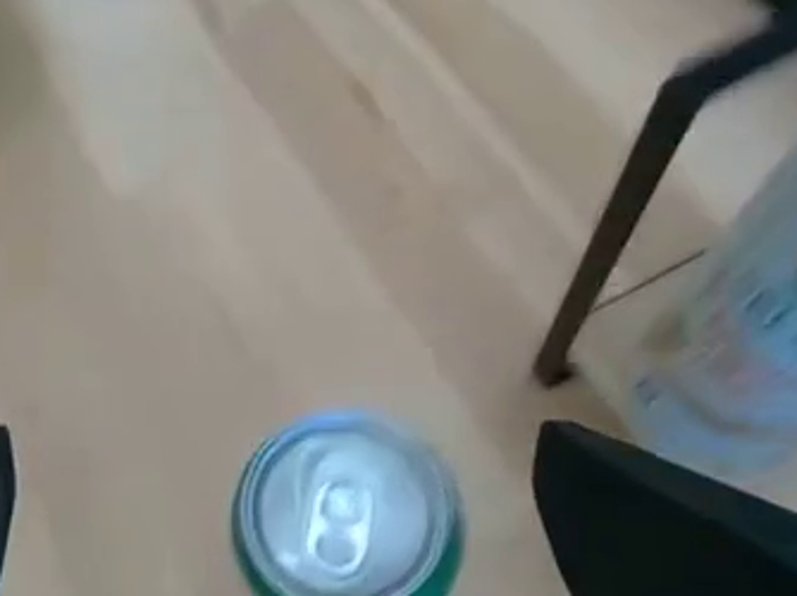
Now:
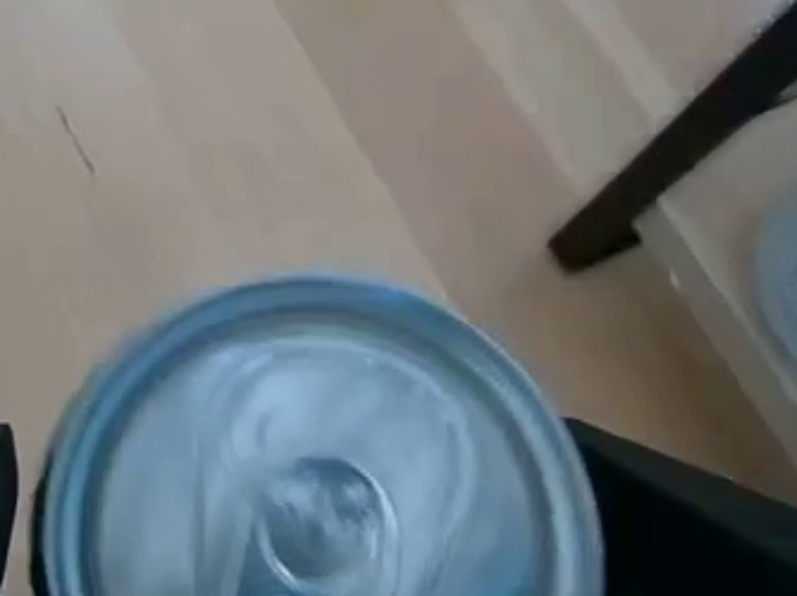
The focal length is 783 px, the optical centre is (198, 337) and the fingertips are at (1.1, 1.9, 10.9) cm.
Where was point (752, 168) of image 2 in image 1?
[620, 326]
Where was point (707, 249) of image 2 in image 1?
[609, 375]
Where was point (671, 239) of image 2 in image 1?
[583, 369]
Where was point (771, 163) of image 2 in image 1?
[625, 330]
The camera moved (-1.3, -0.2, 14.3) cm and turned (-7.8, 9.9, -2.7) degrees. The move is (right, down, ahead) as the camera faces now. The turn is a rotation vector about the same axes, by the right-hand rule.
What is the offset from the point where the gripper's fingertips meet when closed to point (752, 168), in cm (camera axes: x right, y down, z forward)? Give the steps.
Match in image 1: (620, 326)
Lens distortion: small
Corrected for the turn = (620, 326) rotated by (7.8, -9.9, 2.7) degrees = (464, 239)
Disparity in x = 464 - 752 = -288 px
Pixels from centre = 464 - 198 = 266 px
Depth = (focal length * move right - pixels from centre * move ahead) / disparity = (783 * (-1.3) - 266 * 14.3) / (-288) = (-1017.9 - 3803.8) / (-288) = -4821.7 / (-288) = 16.7 cm
Right of the camera: about 12.0 cm
Down from the camera: about -3.7 cm
Offset = (right, down, depth) - fingertips = (12.0, -3.7, 16.7) - (1.1, 1.9, 10.9) = (10.9, -5.6, 5.8) cm
If I closed now, would that point be between the fingertips? no
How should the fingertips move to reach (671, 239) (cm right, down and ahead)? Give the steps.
Match in image 1: (583, 369)
Lens distortion: small
Corrected for the turn = (583, 369) rotated by (7.8, -9.9, 2.7) degrees = (428, 277)
Disparity in x = 428 - 671 = -243 px
Pixels from centre = 428 - 198 = 230 px
Depth = (focal length * move right - pixels from centre * move ahead) / disparity = (783 * (-1.3) - 230 * 14.3) / (-243) = (-1017.9 - 3289) / (-243) = -4306.9 / (-243) = 17.7 cm
Right of the camera = (x - centre x) * depth / focal length = (671 - 198) * 17.7 / 783 = 10.7 cm
Down from the camera = (y - centre y) * depth / focal length = (239 - 337) * 17.7 / 783 = -2.2 cm
Offset = (right, down, depth) - fingertips = (10.7, -2.2, 17.7) - (1.1, 1.9, 10.9) = (9.6, -4.1, 6.8) cm
If I closed now, would that point be between the fingertips? no
